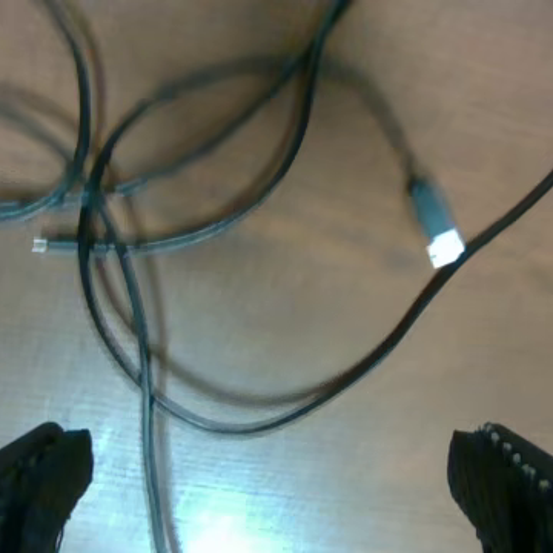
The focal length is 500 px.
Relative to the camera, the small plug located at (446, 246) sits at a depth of 10.1 inches.
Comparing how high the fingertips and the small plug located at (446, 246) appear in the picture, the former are lower.
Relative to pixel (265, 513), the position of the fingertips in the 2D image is higher.
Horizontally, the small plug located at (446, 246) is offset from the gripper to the right.
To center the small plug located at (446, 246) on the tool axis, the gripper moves 3.5 inches to the right and 1.0 inches down.
